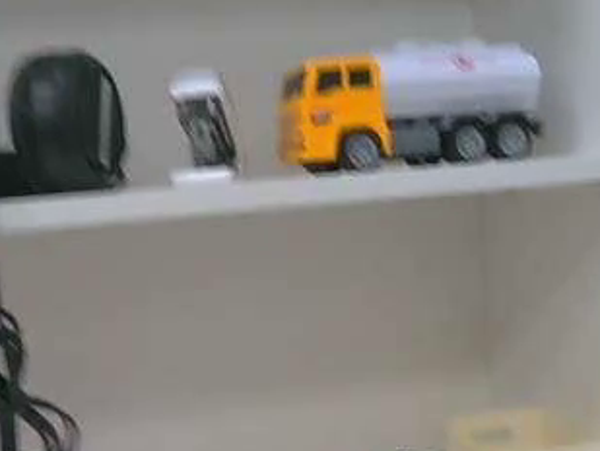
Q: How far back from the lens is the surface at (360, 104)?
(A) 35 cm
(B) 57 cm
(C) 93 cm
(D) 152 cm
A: B
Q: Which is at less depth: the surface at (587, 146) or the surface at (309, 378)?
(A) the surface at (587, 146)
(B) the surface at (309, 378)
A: A
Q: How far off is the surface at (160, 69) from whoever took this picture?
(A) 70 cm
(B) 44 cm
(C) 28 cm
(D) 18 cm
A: A
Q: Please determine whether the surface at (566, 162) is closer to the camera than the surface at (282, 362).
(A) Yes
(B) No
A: A
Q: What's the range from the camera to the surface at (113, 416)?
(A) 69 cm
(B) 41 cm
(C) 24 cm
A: A
